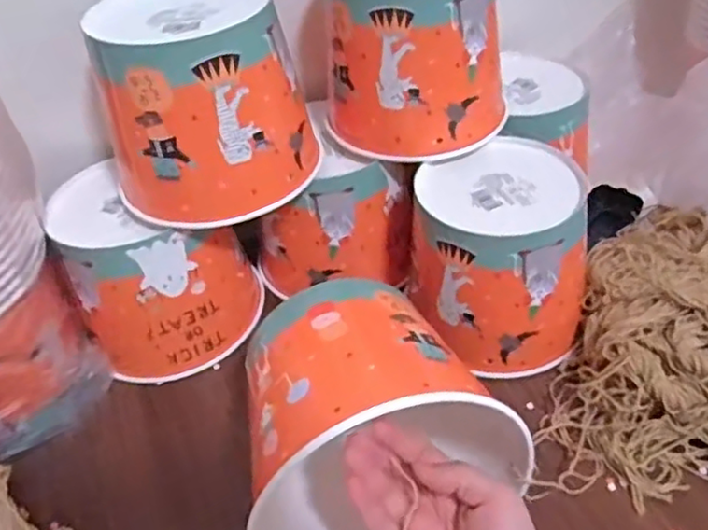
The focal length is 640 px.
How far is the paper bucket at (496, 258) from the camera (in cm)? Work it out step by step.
Edge pixels: (496, 136), (496, 379)
True size: about 19.8 cm
Size in the image = 379 - 136 = 243 px
Distance from the camera = focal length * true size / size in the image = 640 * 19.8 / 243 = 52.1 cm
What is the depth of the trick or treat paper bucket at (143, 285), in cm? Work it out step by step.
Edge pixels: (103, 160), (207, 369)
True size: about 19.9 cm
Size in the image = sqrt((207 - 103)^2 + (369 - 160)^2) = 233 px
Distance from the camera = focal length * true size / size in the image = 640 * 19.9 / 233 = 54.7 cm
